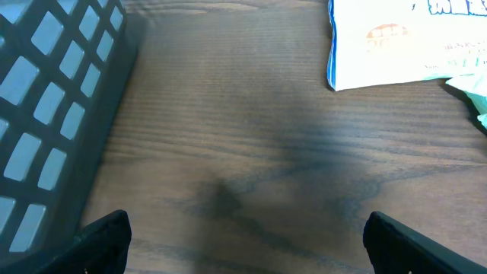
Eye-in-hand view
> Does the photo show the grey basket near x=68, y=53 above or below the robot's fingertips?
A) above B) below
A
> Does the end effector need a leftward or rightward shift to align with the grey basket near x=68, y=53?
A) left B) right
A
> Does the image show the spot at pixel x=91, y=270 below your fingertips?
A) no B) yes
B
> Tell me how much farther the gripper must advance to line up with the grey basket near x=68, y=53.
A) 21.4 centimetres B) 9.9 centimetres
B
